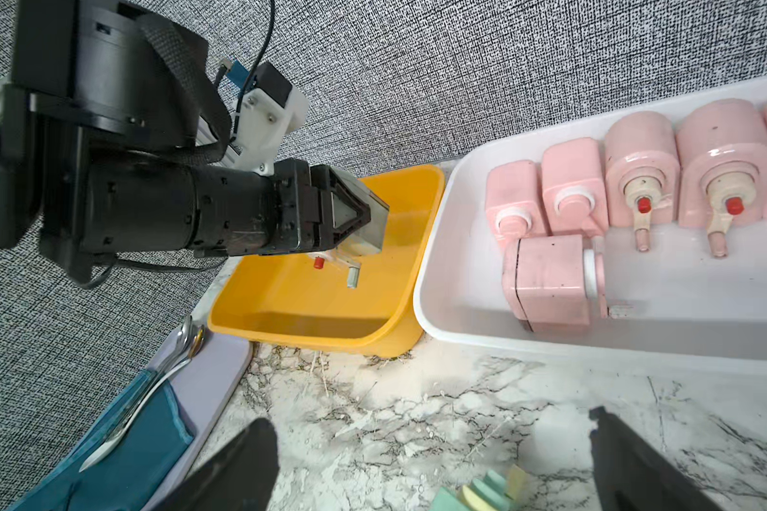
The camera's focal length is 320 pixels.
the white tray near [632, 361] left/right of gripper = Right
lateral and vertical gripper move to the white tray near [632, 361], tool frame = Right by 12.8 centimetres, down by 6.3 centimetres
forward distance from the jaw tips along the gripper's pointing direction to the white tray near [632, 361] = 9.7 centimetres
